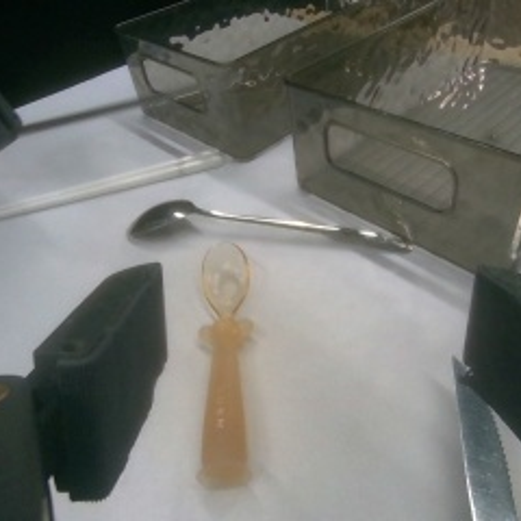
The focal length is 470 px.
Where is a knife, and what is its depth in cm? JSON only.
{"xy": [474, 417], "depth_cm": 18.0}
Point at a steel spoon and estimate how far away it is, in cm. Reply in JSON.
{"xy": [166, 213], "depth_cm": 31.7}
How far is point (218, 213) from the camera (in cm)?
30.9
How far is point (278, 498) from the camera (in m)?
0.182
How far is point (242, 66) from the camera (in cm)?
31.4
